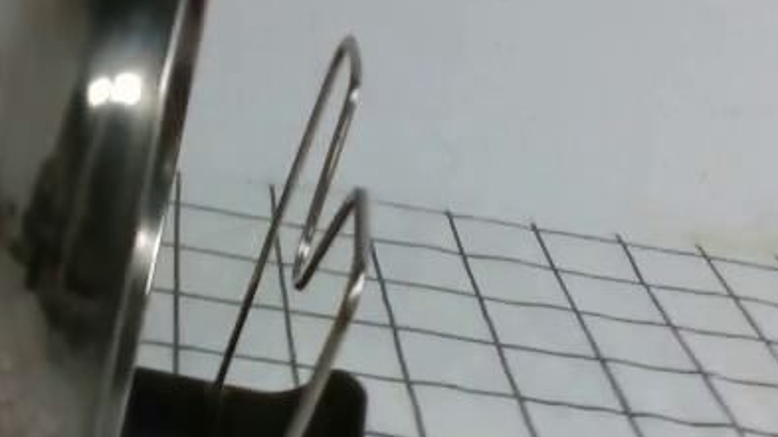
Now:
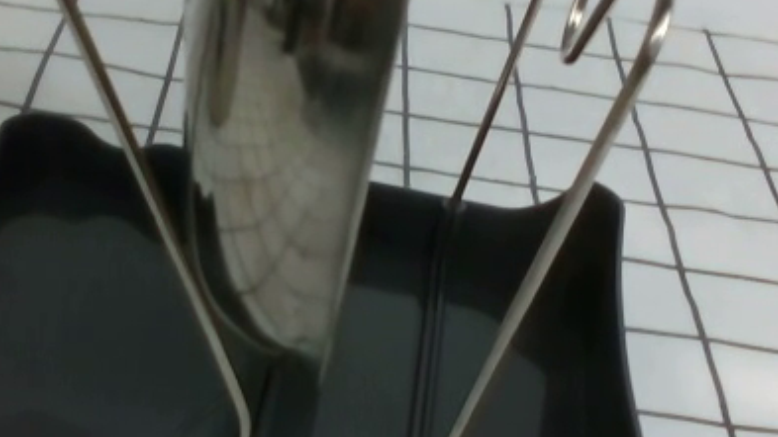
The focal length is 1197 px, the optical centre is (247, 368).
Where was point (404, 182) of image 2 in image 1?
[173, 364]
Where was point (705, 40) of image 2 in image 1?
[447, 222]
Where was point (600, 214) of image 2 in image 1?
[351, 399]
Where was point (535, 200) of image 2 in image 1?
[295, 380]
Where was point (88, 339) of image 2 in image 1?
out of view
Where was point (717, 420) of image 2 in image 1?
out of view
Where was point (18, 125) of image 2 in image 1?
out of view
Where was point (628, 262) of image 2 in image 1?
out of view
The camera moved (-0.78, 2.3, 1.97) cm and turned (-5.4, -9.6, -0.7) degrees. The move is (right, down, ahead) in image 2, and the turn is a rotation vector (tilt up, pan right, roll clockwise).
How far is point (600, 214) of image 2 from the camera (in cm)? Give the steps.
Same point in image 1: (351, 399)
Lens distortion: small
Corrected for the turn = (351, 399) rotated by (5.4, 9.6, 0.7) degrees = (559, 288)
Disparity in y = 288 - 214 = 74 px
Pixels from centre = 288 - 368 = -80 px
Depth = (focal length * move down - pixels from centre * move ahead) / disparity = (1197 * 2.3 - (-80) * 1.97) / 74 = (2753.1 - (-157.6)) / 74 = 2910.7 / 74 = 39.3 cm
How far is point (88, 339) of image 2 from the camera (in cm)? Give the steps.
Same point in image 1: out of view, so can't triangulate
Depth by eye ≈ 36.4 cm
